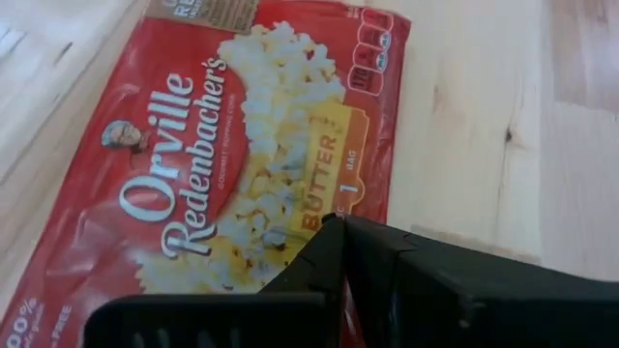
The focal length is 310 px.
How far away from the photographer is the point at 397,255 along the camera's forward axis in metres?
0.07

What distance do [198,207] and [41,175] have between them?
0.242ft

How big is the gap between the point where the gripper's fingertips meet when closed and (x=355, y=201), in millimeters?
13

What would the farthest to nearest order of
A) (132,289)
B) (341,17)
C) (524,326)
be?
(341,17) > (132,289) > (524,326)

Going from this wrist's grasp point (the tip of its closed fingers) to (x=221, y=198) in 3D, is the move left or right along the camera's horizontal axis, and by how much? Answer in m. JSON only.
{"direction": "left", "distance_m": 0.042}

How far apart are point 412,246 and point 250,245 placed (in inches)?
2.28

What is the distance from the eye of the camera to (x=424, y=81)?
0.14 meters

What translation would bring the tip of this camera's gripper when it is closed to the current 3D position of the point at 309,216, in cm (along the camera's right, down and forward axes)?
(-1.1, -0.5, 0.1)

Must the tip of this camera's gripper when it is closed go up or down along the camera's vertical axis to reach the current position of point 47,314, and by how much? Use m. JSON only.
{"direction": "down", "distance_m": 0.026}

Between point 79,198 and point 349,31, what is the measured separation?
119mm

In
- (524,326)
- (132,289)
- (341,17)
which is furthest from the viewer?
(341,17)

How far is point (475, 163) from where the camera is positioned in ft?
0.40

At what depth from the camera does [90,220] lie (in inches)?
4.24

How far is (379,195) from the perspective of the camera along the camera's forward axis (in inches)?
4.59

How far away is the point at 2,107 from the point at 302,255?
0.16 metres

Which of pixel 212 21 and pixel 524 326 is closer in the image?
pixel 524 326

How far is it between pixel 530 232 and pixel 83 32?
21.7 cm

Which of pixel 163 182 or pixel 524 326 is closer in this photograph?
pixel 524 326

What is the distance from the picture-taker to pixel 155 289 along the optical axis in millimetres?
105

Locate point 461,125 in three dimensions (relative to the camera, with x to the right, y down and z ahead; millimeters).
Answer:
(62, -22, 130)

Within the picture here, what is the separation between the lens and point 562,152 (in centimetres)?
12.4

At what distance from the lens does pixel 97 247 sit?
10.6cm

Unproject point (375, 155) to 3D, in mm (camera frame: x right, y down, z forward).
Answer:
(24, -8, 118)

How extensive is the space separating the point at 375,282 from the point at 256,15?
0.12 m

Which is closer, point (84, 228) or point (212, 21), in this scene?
point (84, 228)

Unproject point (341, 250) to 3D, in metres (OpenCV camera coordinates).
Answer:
(0.008, 0.019, 0.081)

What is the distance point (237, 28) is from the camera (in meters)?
0.13
